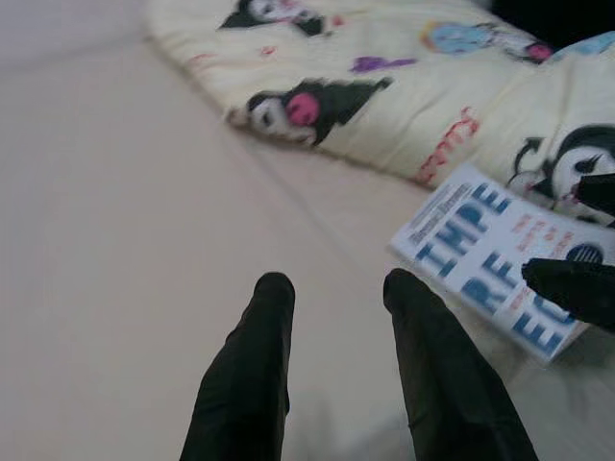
the booklet near (x=500, y=258) depth	43.0 cm
proximity winner the spot at pixel (x=409, y=407) vs the spot at pixel (x=338, y=94)	the spot at pixel (x=409, y=407)
Euclidean the spot at pixel (x=303, y=254)–the booklet near (x=500, y=258)	21.8 cm
distance from the spot at pixel (x=338, y=94) to the spot at pixel (x=486, y=298)	29.6 cm
the spot at pixel (x=303, y=254) depth from viewpoint	45.6 cm
measured depth of the spot at pixel (x=566, y=225)	42.8 cm
